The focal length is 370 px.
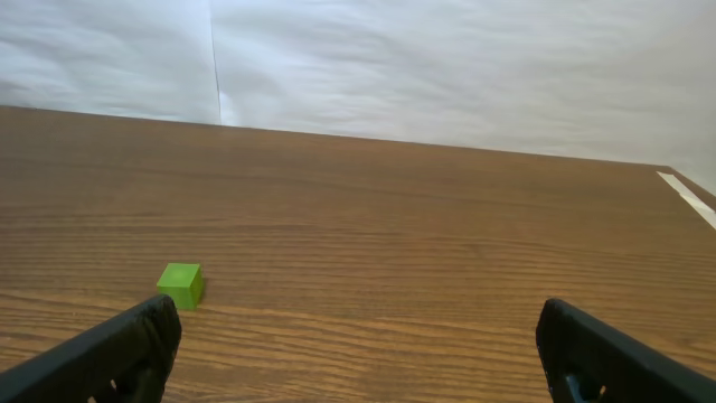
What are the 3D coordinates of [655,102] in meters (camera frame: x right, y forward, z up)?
(0.494, 0.601, 0.170)

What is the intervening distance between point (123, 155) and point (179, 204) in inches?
6.47

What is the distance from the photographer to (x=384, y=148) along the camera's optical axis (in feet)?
2.016

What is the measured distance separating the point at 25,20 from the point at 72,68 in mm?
78

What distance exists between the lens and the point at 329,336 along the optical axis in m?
0.294

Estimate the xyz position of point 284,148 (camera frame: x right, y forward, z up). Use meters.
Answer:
(-0.113, 0.579, 0.090)

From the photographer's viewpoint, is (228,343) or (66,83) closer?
(228,343)

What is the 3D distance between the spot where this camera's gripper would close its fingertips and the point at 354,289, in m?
0.248

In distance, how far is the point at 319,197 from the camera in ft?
1.544

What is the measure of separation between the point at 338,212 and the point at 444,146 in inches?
11.32

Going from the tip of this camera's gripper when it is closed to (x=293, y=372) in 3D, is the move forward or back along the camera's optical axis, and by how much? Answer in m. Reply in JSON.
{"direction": "forward", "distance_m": 0.165}

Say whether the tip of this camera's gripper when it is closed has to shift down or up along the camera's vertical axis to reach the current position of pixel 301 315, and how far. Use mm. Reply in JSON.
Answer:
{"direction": "down", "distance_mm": 62}

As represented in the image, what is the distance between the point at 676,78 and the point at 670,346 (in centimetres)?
48.1

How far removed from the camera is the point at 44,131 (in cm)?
55.0

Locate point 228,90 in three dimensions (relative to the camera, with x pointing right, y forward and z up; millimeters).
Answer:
(-209, 599, 189)

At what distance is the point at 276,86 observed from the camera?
1.947ft

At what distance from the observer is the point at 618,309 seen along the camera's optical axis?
347 millimetres

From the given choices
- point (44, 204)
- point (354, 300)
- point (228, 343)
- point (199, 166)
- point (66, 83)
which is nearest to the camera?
point (228, 343)

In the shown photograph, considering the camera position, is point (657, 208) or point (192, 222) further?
point (657, 208)

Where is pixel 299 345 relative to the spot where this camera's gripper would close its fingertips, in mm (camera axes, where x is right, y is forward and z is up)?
(-45, 185, -78)

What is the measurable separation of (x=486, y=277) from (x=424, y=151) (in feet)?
0.969

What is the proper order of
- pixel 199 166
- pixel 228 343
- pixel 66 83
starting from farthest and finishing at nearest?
pixel 66 83 → pixel 199 166 → pixel 228 343

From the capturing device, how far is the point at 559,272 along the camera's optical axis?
38.6 cm

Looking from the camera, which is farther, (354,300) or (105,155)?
(105,155)

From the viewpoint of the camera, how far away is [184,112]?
622mm

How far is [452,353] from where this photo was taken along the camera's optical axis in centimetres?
29.1
